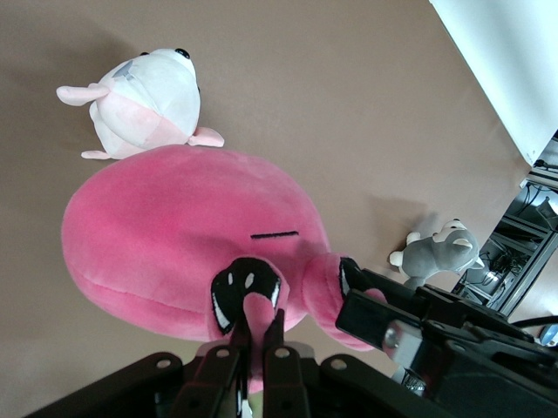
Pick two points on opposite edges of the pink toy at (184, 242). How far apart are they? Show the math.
True size ≈ 16.3 cm
Edges: (61, 233), (341, 255)
Size in the image = √((341 − 61)² + (255 − 233)²) = 281 px
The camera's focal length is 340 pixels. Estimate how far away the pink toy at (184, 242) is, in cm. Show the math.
Depth = focal length × true size / size in the image = 340 × 16.3 / 281 = 19.7 cm
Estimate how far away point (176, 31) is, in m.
0.45
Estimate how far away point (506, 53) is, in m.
0.79
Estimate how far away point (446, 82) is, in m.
0.75
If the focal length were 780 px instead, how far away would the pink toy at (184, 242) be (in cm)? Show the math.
Depth = focal length × true size / size in the image = 780 × 16.3 / 281 = 45.2 cm
